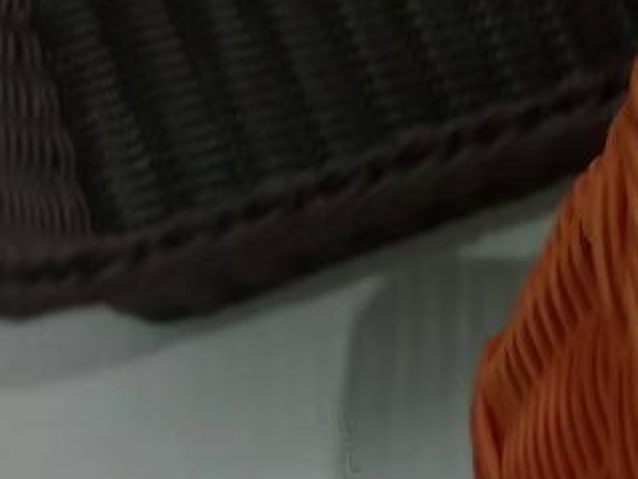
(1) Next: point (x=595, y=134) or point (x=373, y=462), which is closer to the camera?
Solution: The nearer one is point (x=595, y=134).
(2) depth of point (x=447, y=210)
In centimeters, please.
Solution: Close to 38.2 centimetres.
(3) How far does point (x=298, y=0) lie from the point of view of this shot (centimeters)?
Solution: Maybe 42.4 centimetres.
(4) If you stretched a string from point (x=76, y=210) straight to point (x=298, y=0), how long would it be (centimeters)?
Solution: Around 10.6 centimetres, point to point.
